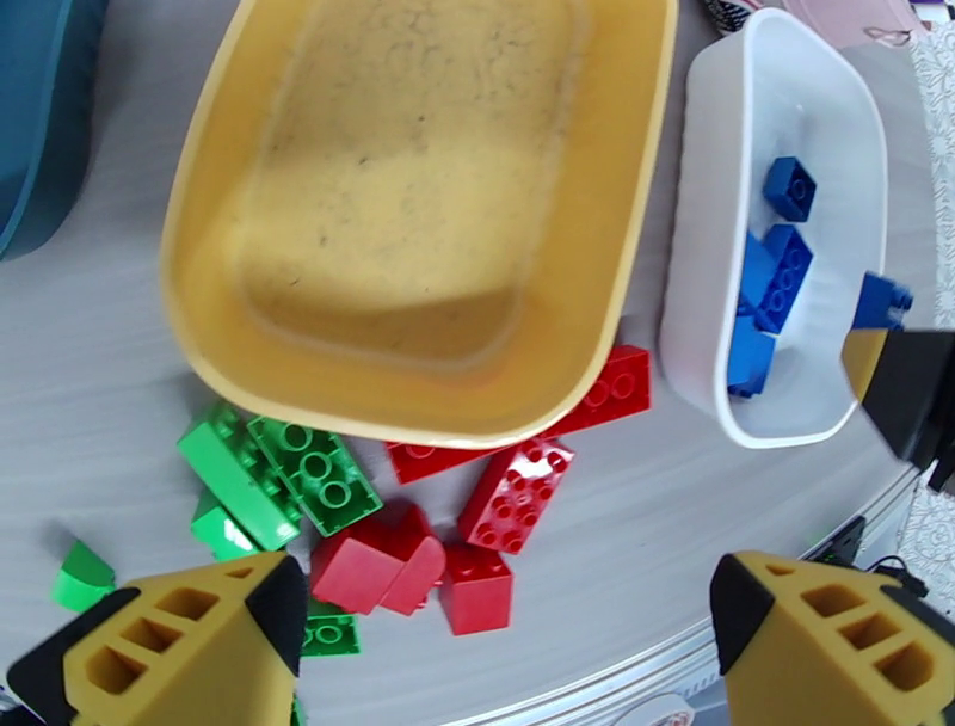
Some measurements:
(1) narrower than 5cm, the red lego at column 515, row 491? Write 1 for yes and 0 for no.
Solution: 1
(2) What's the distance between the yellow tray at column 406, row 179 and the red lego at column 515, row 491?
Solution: 15.2cm
